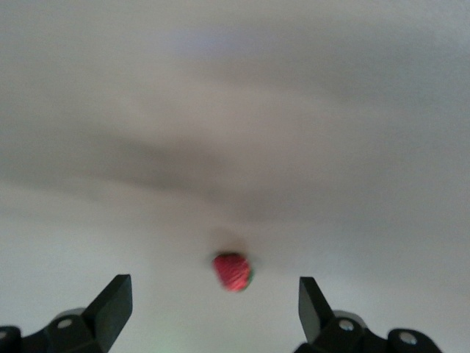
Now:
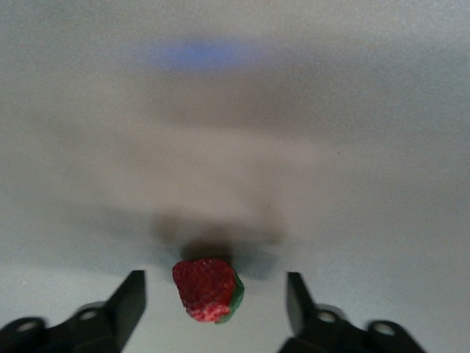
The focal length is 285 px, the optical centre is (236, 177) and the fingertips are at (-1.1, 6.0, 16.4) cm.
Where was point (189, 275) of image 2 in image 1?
[223, 266]
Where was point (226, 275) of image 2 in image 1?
[245, 265]
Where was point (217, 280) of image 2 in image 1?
[240, 269]
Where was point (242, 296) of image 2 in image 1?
[254, 275]
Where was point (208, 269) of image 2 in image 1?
[235, 262]
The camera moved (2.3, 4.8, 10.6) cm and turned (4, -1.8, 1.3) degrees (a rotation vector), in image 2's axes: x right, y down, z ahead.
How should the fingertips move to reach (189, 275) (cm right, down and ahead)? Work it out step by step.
Same point in image 1: (223, 266)
Lens distortion: small
Without the rotation = (223, 266) rotated by (-4, 1.8, -1.3) degrees = (234, 288)
Parallax in x = 234 - 189 = 45 px
Pixels from centre = 234 - 236 = -2 px
Depth = (focal length * move right - pixels from centre * move ahead) / parallax = (285 * 2.3 - (-2) * 10.6) / 45 = (655.5 - (-21.2)) / 45 = 676.7 / 45 = 15.0 cm
Right of the camera = (x - centre x) * depth / focal length = (189 - 236) * 15.0 / 285 = -2.5 cm
Down from the camera = (y - centre y) * depth / focal length = (275 - 177) * 15.0 / 285 = 5.2 cm
From the fingertips = (right, down, depth) - fingertips = (-2.5, 5.2, 15.0) - (-1.1, 6.0, 16.4) = (-1.4, -0.8, -1.4) cm
Would closing now pinch that exact spot? yes
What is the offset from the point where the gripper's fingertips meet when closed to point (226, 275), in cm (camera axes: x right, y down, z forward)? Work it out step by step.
Same point in image 1: (245, 265)
Lens distortion: small
Without the rotation = (245, 265) rotated by (-4, 1.8, -1.3) degrees = (257, 287)
Parallax in x = 257 - 226 = 31 px
Pixels from centre = 257 - 236 = 21 px
Depth = (focal length * move right - pixels from centre * move ahead) / parallax = (285 * 2.3 - 21 * 10.6) / 31 = (655.5 - 222.6) / 31 = 432.9 / 31 = 14.0 cm
Right of the camera = (x - centre x) * depth / focal length = (226 - 236) * 14.0 / 285 = -0.5 cm
Down from the camera = (y - centre y) * depth / focal length = (275 - 177) * 14.0 / 285 = 4.8 cm
From the fingertips = (right, down, depth) - fingertips = (-0.5, 4.8, 14.0) - (-1.1, 6.0, 16.4) = (0.6, -1.2, -2.4) cm
Would closing now pinch that exact spot? maybe
